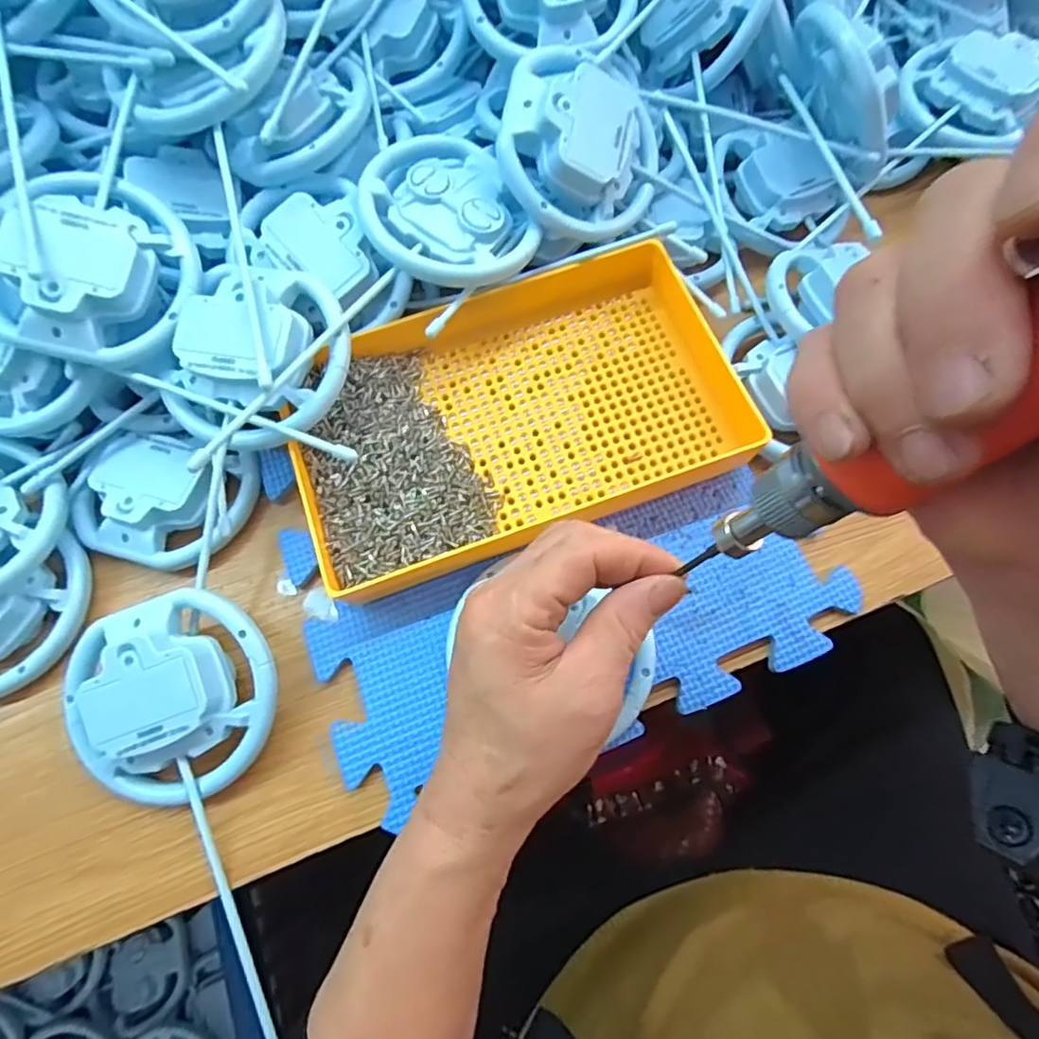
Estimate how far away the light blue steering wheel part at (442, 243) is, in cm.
33.9
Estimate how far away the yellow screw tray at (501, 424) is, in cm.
34.8
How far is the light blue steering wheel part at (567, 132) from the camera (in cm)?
33.9
